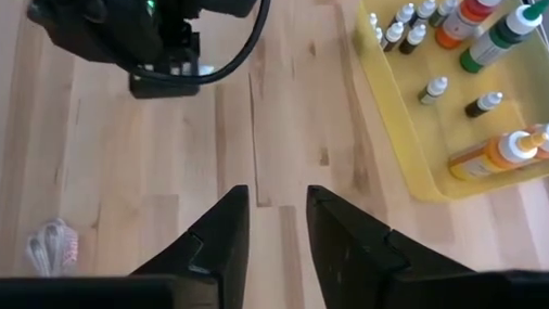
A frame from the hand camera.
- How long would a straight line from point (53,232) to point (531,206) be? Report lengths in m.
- Around 0.528 metres.
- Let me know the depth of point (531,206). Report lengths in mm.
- Around 426 millimetres.
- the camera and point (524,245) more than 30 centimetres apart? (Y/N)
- Y.
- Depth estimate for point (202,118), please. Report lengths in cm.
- Around 42.2 centimetres.
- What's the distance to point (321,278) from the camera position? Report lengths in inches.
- Around 4.0 inches.
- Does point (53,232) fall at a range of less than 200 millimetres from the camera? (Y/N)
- N.
